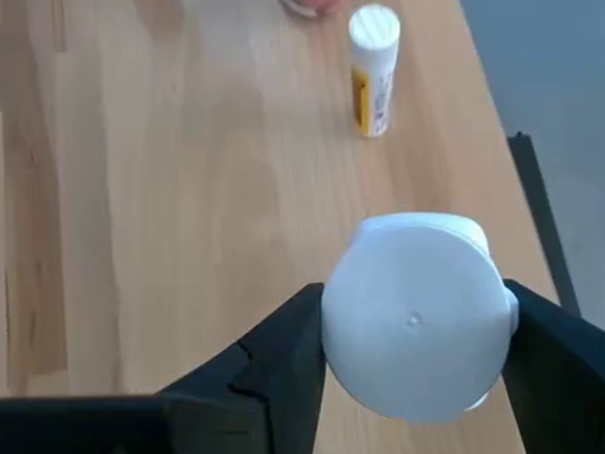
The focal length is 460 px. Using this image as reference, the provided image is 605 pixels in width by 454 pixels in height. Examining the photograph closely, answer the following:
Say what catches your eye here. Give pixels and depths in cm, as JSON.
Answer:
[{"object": "white bottle", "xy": [418, 314], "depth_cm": 8.5}]

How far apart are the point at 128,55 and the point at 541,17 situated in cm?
148.6

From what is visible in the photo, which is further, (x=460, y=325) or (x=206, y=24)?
(x=206, y=24)

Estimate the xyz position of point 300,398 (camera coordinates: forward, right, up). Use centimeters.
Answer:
(8.0, 0.0, -3.0)

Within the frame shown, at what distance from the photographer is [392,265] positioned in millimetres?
86

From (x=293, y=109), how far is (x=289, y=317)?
16.2 centimetres

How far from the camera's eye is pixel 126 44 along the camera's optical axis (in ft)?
0.83

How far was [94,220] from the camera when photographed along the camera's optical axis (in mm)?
394

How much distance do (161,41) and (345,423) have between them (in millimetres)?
212

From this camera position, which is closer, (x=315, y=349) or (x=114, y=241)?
(x=315, y=349)

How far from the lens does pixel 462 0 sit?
1.38m

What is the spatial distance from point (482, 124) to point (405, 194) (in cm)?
5.4

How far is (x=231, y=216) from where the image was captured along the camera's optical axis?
0.22 metres

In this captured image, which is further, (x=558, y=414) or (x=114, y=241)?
(x=114, y=241)

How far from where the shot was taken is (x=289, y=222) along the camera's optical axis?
216 millimetres

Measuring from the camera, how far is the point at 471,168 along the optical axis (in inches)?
8.25

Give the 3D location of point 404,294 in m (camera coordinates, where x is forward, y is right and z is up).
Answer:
(0.086, 0.020, -0.013)

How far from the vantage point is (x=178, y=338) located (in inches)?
8.25
